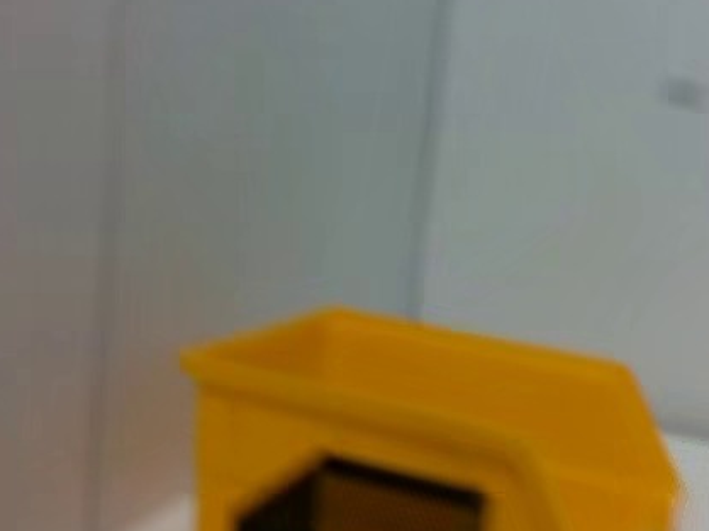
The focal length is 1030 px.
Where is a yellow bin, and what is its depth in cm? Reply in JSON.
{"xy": [428, 377], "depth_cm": 67.1}
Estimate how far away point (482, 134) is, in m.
0.920
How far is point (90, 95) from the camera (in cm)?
54.6
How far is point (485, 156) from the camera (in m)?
0.920
